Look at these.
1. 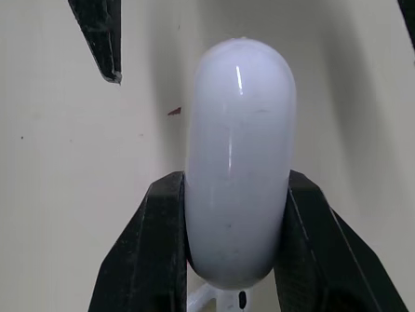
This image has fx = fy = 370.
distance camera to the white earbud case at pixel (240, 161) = 6.7 cm
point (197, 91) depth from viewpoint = 7.2 cm
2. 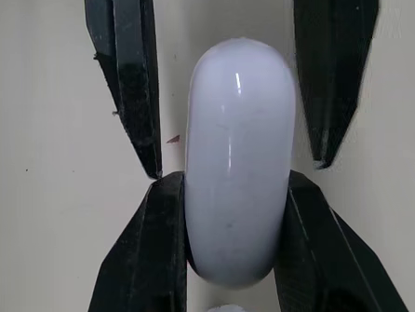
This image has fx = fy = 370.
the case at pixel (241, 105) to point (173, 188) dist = 2.3 cm
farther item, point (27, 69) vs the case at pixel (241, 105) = point (27, 69)
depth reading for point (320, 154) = 9.3 cm
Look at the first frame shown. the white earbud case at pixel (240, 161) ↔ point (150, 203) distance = 2.0 cm
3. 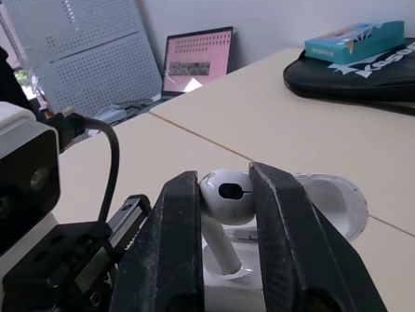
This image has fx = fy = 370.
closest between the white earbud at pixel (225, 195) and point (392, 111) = the white earbud at pixel (225, 195)
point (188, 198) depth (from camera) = 8.0 cm
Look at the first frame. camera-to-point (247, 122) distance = 6.7 cm
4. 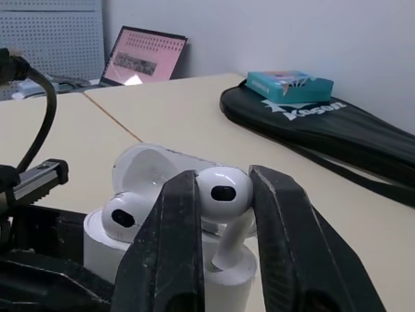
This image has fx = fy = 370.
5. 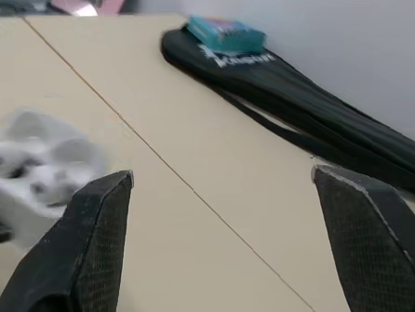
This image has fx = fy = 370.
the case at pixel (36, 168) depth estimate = 15.0 cm
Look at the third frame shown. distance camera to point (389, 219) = 31.4 cm
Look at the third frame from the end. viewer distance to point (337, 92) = 52.6 cm
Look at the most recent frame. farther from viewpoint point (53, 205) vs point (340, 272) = point (53, 205)
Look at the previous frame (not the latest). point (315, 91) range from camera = 64.1 cm
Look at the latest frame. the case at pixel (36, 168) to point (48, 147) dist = 1.1 cm
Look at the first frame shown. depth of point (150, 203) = 7.2 cm
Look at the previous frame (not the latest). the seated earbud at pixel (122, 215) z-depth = 11.2 cm
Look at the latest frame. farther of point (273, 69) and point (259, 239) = point (273, 69)
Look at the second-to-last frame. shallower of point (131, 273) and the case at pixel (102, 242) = point (131, 273)
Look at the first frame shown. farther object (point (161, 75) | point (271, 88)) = point (161, 75)
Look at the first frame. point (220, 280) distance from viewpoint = 7.5 cm
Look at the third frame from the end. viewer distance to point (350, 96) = 51.3 cm
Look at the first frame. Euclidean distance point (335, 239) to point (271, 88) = 3.0 cm
